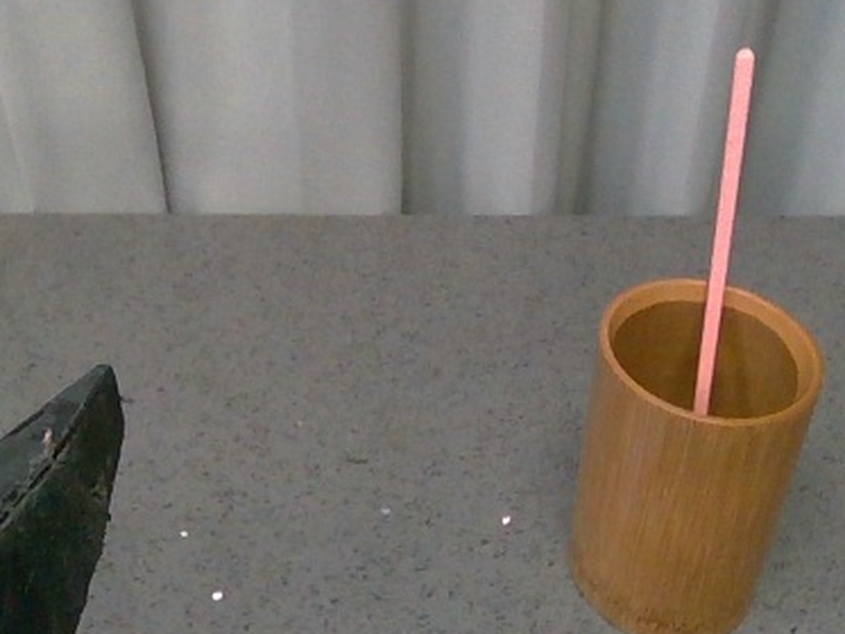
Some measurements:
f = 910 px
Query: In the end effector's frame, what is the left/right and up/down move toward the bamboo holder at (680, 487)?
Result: Right by 9.2 centimeters, down by 18.6 centimeters.
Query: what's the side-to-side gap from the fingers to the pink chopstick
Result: Right by 12.5 centimeters.
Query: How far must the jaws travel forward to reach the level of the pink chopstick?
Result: 24.6 centimeters.
